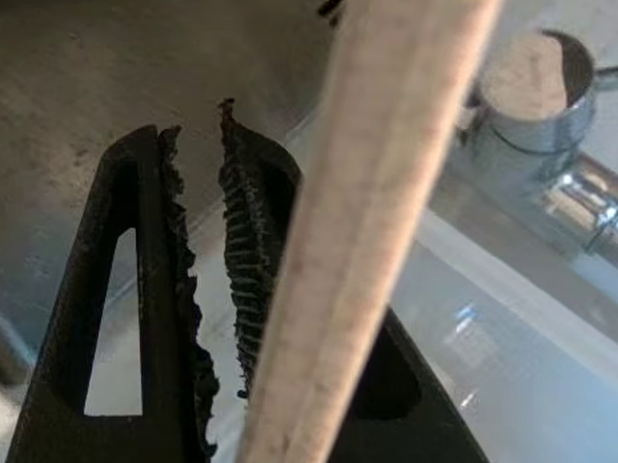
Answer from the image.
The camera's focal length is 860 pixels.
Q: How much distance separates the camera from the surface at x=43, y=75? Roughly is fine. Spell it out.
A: Forty-one centimetres.
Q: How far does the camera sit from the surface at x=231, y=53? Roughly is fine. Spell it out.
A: Forty-two centimetres.
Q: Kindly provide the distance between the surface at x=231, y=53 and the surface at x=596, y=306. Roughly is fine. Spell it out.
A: Twenty-two centimetres.
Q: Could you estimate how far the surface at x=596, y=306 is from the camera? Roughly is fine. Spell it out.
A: Forty-seven centimetres.
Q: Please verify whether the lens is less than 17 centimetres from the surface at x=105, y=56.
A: No.
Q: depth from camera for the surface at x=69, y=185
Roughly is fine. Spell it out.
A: Thirty-nine centimetres.
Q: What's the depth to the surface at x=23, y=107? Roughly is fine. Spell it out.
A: Forty centimetres.
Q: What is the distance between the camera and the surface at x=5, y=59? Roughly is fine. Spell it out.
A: Forty-one centimetres.
